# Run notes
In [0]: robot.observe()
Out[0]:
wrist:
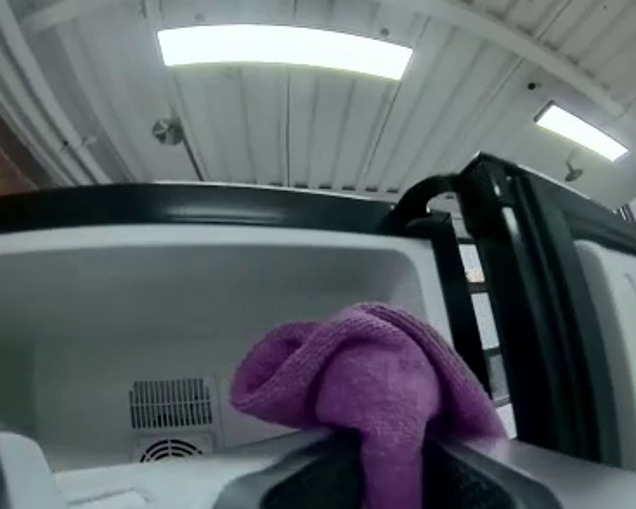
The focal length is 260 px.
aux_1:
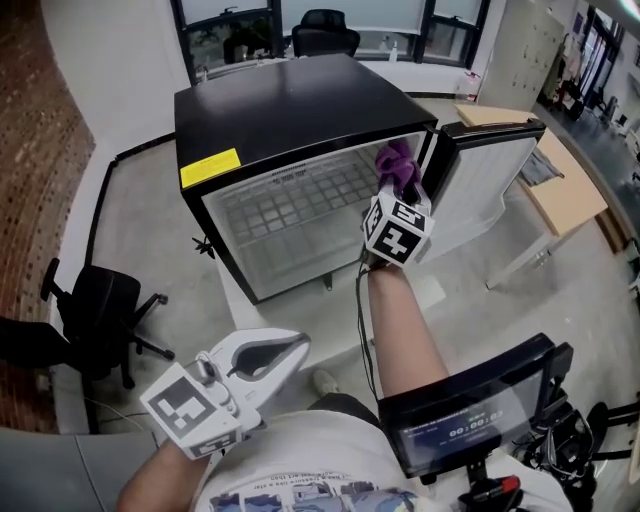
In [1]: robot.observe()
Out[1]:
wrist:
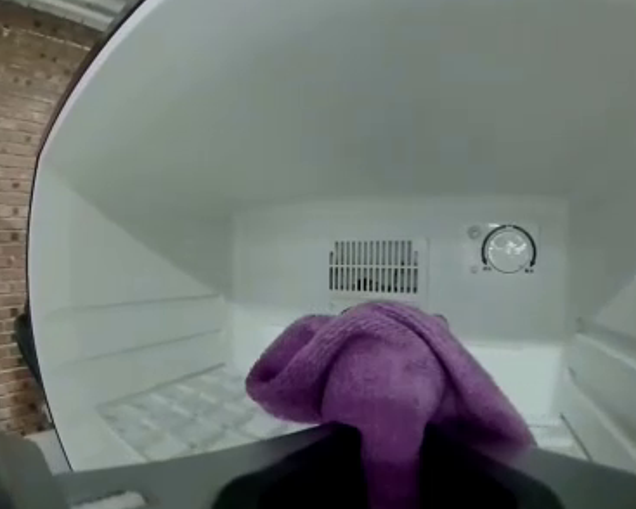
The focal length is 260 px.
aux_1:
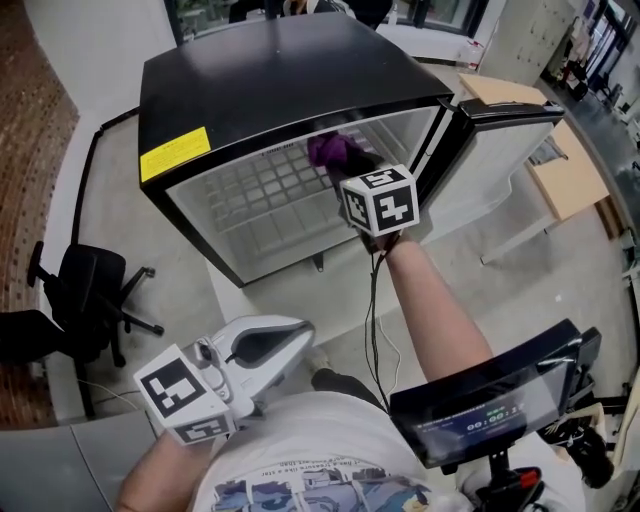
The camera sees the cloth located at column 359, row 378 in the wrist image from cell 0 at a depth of 83 mm.
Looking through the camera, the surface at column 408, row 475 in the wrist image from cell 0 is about 69 mm away.
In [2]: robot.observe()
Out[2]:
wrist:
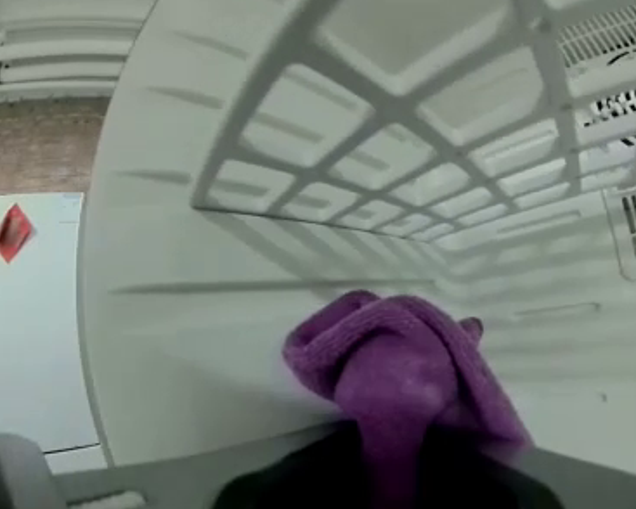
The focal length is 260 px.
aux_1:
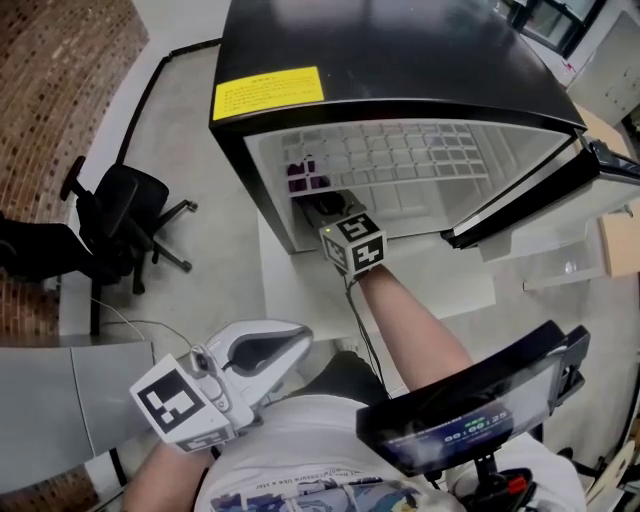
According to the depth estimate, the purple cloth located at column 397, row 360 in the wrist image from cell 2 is 78 mm from the camera.
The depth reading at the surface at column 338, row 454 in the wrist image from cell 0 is 70 mm.
